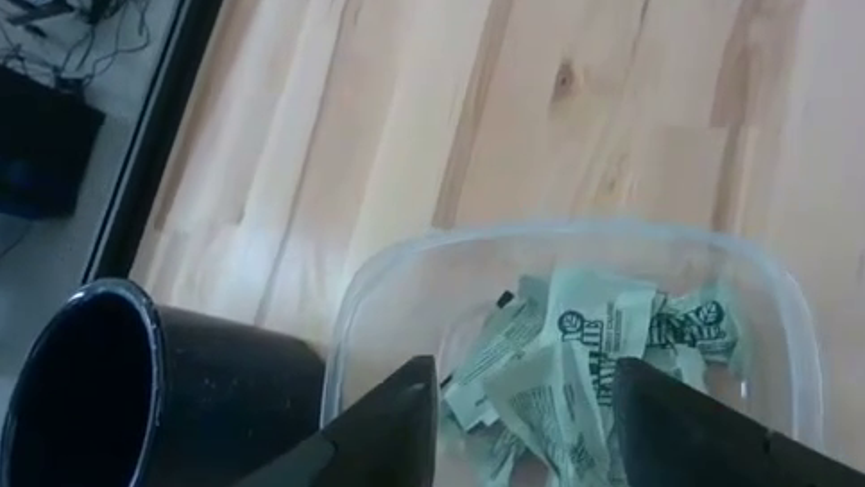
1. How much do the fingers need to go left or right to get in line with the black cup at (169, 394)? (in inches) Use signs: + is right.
-4.2
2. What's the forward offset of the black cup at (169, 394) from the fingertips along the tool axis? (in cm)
6.1
